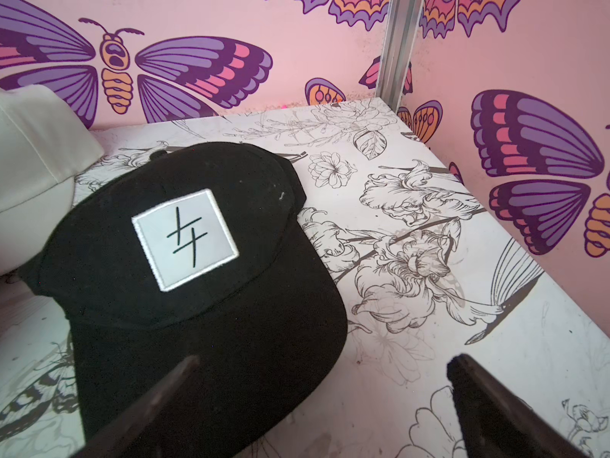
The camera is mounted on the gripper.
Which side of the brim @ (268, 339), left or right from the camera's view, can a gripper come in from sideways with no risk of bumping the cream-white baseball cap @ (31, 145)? right
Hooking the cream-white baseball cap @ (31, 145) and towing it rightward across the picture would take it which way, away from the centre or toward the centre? toward the centre
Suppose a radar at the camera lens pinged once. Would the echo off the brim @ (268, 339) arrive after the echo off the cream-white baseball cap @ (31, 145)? no
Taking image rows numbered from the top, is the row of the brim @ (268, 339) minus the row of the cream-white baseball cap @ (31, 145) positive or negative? positive
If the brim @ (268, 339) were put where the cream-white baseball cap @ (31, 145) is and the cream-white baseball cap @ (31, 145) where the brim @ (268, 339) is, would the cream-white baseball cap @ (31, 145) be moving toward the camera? yes
